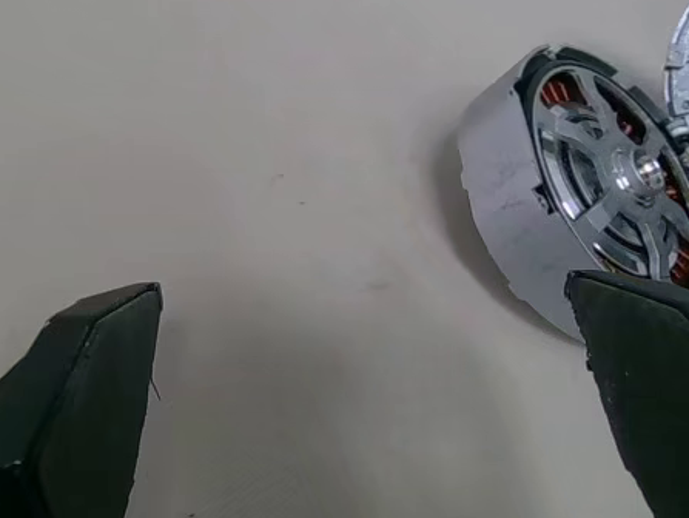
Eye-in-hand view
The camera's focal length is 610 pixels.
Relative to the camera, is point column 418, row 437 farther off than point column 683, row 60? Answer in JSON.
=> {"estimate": false}
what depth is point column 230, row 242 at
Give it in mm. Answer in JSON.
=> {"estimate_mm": 142}
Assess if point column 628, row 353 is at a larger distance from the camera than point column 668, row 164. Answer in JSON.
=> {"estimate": false}
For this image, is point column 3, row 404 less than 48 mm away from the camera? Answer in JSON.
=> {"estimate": false}
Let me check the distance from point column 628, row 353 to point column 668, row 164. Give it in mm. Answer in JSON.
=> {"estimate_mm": 134}
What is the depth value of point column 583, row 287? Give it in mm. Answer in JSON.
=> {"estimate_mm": 103}
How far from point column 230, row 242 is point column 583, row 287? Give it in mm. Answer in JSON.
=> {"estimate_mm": 77}
